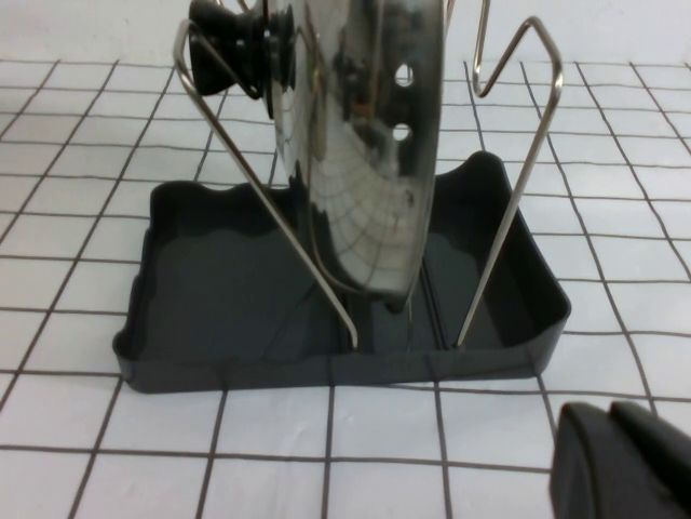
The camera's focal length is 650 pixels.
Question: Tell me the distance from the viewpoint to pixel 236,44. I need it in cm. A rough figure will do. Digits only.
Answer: 25

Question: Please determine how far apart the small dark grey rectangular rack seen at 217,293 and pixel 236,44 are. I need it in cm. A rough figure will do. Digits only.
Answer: 14

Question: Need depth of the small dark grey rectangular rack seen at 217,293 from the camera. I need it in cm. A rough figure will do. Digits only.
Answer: 35

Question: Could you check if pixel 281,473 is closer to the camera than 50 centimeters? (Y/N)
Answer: Y

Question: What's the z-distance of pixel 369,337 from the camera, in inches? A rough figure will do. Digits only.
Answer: 13

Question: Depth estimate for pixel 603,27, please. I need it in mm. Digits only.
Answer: 551

